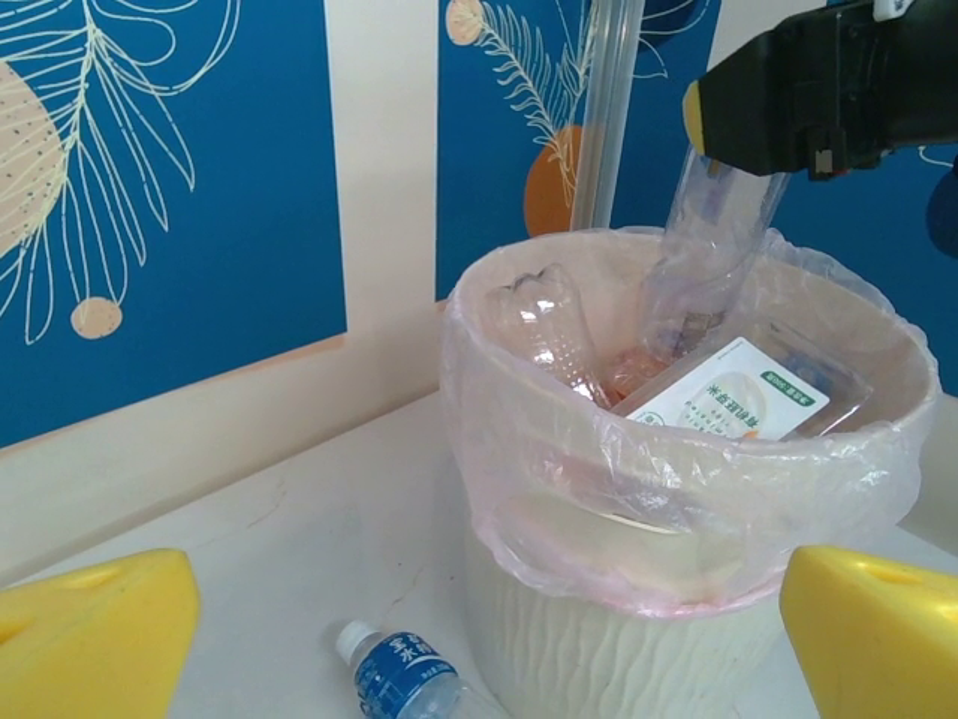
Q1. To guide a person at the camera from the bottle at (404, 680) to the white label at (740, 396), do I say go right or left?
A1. Right.

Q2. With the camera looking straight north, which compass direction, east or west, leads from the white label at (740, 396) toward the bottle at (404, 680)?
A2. West.

